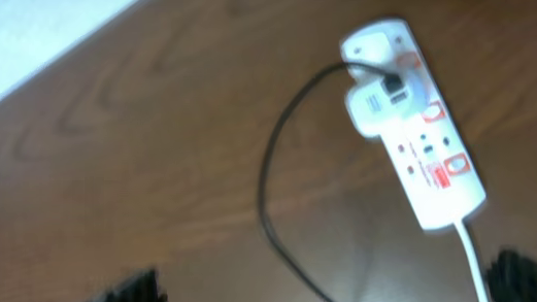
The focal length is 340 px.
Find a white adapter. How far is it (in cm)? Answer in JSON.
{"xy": [401, 114], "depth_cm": 29.0}
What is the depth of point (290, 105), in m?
0.386
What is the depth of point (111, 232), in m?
0.472
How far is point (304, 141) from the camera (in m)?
0.379
